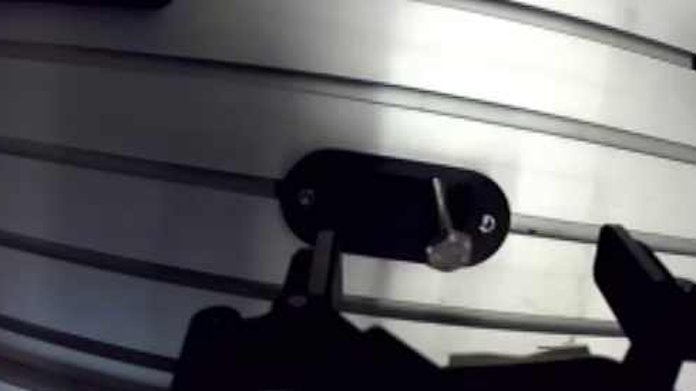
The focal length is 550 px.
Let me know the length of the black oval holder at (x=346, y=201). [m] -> Looks like 0.108 m.
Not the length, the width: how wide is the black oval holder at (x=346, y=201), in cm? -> Around 4.4 cm across.
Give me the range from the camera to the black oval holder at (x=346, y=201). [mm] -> Approximately 236 mm.
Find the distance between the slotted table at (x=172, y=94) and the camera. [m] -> 0.238 m or so.
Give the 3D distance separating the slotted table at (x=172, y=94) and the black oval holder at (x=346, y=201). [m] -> About 0.095 m.
